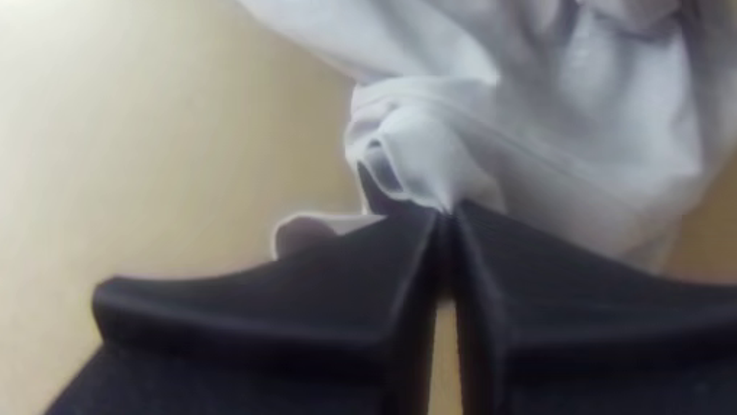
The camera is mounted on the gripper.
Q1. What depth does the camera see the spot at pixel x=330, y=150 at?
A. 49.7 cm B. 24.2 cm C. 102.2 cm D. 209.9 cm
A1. B

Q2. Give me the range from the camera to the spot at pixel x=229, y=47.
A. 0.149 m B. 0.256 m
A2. B

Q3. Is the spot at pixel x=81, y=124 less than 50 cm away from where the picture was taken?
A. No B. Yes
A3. B

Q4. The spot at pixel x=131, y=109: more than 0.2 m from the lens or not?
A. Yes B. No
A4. A

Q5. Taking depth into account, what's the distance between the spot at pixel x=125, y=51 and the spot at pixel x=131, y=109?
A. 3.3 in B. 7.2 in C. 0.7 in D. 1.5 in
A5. D

